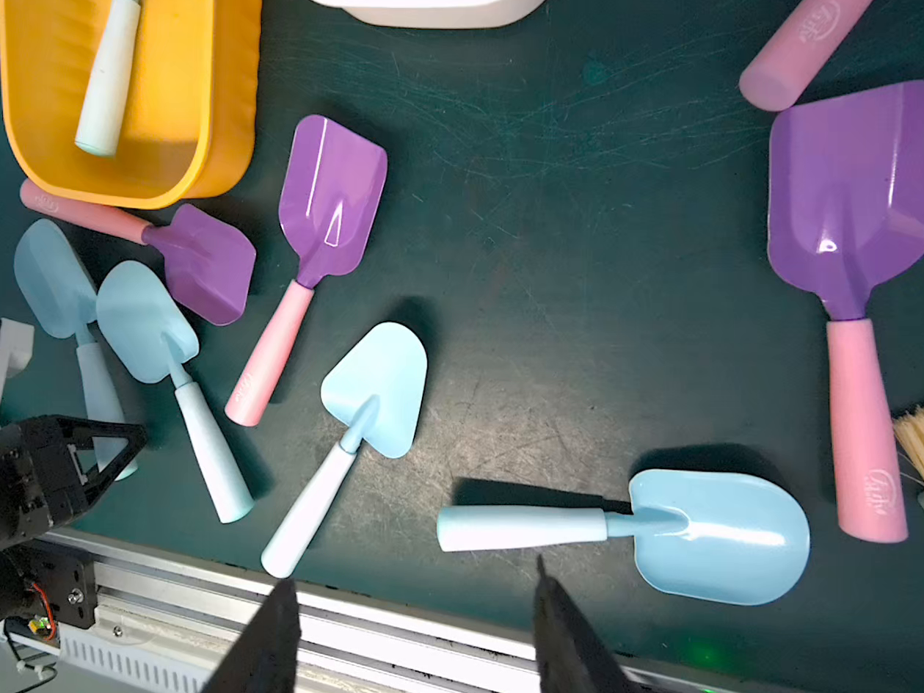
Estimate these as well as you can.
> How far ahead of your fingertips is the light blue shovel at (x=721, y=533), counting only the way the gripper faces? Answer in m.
0.142 m
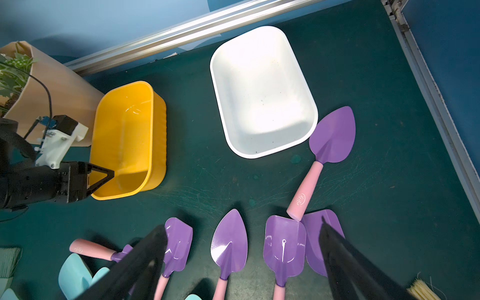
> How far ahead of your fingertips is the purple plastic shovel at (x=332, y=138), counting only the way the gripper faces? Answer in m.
0.226 m
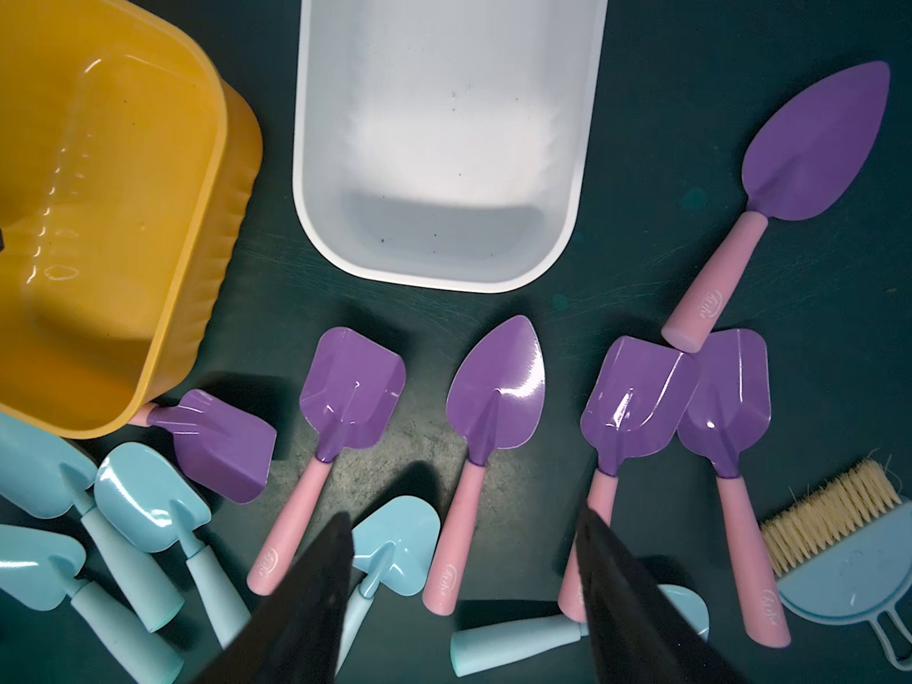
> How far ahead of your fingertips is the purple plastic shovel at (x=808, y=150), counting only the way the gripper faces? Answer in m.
0.227 m
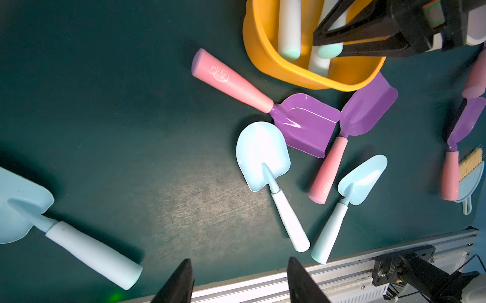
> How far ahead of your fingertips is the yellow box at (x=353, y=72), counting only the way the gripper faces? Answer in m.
0.170 m
